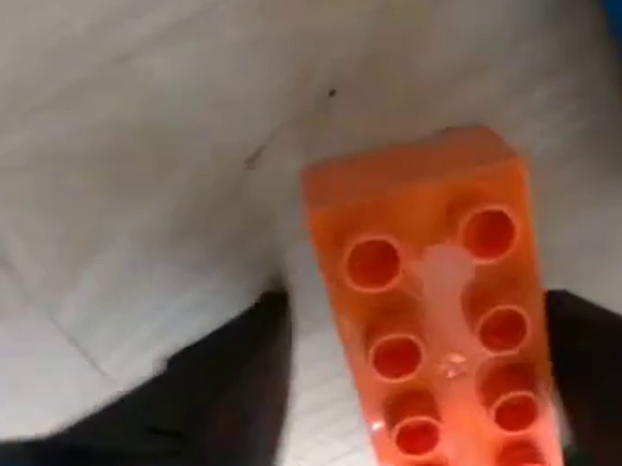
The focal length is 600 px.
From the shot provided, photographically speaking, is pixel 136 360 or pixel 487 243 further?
pixel 136 360

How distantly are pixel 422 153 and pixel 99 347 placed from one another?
60mm

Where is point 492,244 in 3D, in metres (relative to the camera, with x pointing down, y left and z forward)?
(0.002, -0.024, 0.078)

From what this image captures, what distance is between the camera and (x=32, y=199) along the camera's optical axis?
3.43 inches

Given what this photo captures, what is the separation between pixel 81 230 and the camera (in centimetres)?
9.0

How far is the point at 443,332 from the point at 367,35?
0.04m

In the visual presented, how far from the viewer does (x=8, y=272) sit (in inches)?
3.62

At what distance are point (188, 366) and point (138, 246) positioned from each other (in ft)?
0.08

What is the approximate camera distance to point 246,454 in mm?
86

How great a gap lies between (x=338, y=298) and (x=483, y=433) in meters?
0.03

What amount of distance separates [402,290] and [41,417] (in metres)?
0.07

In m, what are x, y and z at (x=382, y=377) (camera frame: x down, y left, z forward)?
(0.020, -0.010, 0.082)

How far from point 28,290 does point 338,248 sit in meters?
0.05

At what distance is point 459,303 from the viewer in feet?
0.27

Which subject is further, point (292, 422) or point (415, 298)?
point (292, 422)

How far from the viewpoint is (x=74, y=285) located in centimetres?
9.3

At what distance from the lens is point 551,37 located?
0.262ft

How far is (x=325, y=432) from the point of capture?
10.9cm

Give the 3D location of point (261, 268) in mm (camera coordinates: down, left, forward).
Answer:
(5, 7, 94)

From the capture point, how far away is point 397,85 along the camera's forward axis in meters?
0.08
